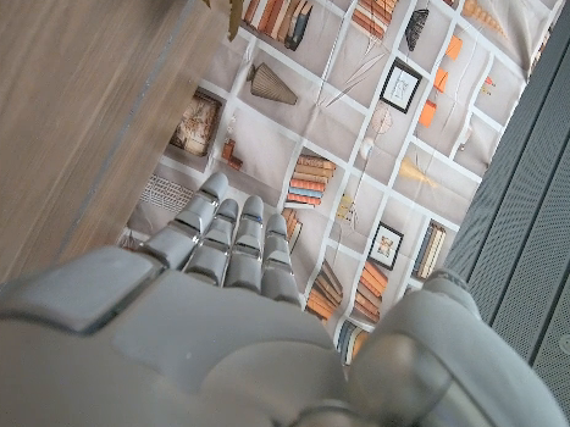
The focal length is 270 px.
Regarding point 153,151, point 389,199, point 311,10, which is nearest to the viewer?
point 153,151

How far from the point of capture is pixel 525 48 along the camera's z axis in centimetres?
87.5

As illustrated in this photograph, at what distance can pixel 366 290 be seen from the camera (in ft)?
2.660

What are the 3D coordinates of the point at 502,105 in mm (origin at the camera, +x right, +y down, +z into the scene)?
(681, -311, 877)

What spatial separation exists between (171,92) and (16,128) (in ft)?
1.040

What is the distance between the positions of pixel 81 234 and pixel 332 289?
603 mm

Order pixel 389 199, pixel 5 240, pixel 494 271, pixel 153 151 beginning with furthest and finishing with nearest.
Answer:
pixel 494 271
pixel 389 199
pixel 153 151
pixel 5 240

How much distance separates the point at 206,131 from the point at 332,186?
0.355 meters

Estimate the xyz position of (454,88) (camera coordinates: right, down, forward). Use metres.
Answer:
(0.504, -0.342, 0.830)

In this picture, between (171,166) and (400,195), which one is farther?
(400,195)

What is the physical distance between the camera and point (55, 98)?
0.229 m

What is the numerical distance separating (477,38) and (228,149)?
2.630 feet

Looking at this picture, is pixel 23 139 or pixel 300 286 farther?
pixel 300 286

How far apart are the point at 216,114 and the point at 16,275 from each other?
48.7 centimetres

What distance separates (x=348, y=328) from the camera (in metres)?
0.809

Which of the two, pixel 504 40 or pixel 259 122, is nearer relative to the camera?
pixel 259 122

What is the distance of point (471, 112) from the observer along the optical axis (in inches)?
33.52

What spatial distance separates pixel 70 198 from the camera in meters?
0.323

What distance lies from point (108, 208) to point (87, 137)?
18.9cm

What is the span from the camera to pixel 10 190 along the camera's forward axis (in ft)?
0.743

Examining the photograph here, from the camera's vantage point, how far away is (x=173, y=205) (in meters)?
0.655

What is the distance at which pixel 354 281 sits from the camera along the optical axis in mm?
797

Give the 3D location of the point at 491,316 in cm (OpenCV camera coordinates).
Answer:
(100.7, 46.8, 133.1)
